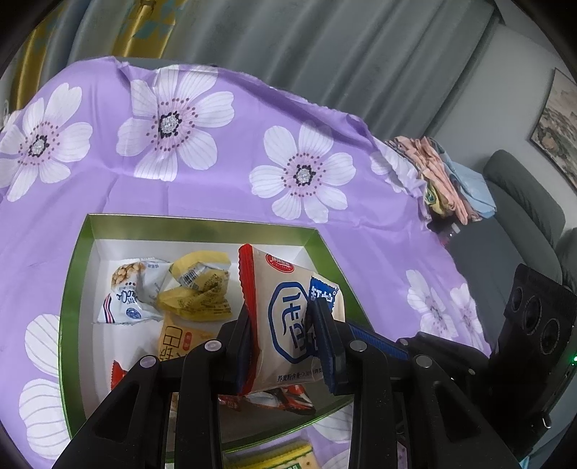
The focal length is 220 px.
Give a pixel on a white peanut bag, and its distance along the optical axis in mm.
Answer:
[132, 292], 146 mm

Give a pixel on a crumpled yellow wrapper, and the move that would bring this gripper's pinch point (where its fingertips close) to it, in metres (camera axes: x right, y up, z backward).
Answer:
(200, 288), offset (-0.081, -0.005, -0.066)

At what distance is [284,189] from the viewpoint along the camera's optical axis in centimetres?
45.8

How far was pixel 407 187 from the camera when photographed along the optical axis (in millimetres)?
557

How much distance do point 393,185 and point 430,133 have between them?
3.299 feet

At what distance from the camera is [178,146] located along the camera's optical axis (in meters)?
0.344

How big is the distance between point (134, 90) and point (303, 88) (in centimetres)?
74.3

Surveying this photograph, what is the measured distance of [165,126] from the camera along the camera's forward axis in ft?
1.023

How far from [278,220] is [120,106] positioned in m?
0.370

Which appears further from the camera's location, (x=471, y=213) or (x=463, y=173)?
(x=463, y=173)

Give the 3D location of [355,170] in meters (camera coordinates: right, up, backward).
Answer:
(0.165, 0.182, -0.494)

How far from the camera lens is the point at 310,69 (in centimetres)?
69.8

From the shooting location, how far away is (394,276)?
0.424 metres

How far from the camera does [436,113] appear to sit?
96.7cm

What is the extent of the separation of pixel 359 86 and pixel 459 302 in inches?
39.25

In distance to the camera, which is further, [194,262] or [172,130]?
[172,130]

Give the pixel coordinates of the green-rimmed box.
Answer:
(77, 274)

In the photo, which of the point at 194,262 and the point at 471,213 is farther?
the point at 471,213

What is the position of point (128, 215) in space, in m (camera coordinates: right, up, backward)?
(-0.148, 0.029, -0.168)

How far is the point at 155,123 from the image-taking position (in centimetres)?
29.1
